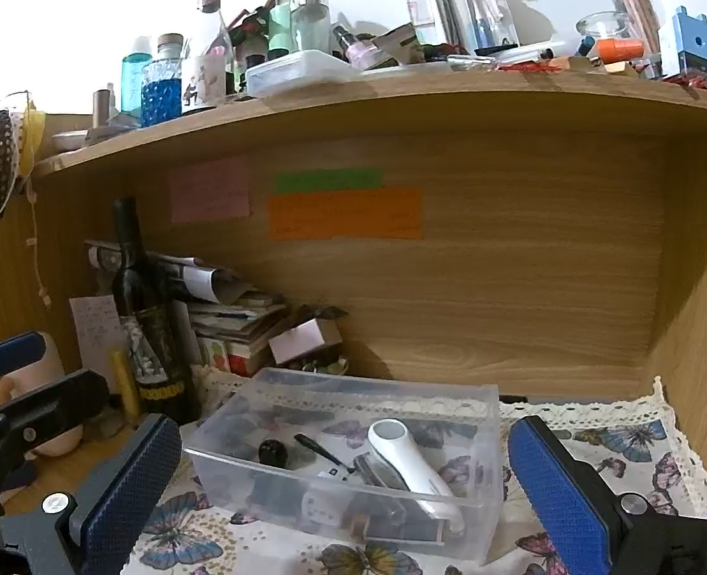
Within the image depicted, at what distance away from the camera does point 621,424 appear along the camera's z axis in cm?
35.7

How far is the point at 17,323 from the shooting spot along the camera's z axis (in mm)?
365

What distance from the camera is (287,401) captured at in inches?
18.03

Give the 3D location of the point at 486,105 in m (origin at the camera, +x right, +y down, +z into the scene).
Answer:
(0.104, -0.144, 0.275)

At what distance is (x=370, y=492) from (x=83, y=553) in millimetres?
223

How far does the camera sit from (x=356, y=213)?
495mm

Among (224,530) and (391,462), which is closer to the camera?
(224,530)

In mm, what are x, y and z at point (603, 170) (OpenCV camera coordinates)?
(296, -142, 385)

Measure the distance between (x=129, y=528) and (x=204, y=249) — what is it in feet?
1.798

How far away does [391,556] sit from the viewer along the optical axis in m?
0.254

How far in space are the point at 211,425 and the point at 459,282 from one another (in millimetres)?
331

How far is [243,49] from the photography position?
1.304 feet

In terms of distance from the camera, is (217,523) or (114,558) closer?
(114,558)

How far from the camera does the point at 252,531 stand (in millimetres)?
282

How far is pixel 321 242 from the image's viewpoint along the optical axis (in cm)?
51.9

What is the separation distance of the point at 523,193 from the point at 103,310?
0.563 meters

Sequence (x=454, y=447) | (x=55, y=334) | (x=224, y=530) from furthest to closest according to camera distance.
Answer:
1. (x=55, y=334)
2. (x=454, y=447)
3. (x=224, y=530)

